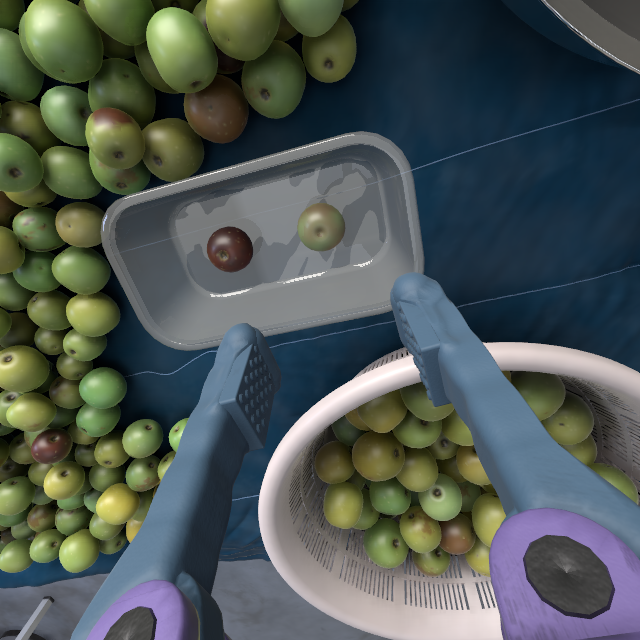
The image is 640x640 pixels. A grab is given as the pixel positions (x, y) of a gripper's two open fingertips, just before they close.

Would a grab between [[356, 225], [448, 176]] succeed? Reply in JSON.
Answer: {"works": false, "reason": "misses"}

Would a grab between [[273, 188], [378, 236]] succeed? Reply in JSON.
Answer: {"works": true}

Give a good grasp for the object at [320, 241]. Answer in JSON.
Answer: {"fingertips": [[284, 210], [361, 234]]}

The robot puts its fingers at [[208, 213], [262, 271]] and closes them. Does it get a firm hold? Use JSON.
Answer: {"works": true}

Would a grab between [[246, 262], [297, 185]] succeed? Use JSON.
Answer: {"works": false, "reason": "finger_hits_object"}

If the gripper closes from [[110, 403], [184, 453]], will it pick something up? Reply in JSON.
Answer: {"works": false, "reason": "blocked"}

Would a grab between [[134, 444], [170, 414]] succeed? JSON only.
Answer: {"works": true}

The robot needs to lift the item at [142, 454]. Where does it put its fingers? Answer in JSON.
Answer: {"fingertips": [[129, 410], [169, 445]]}

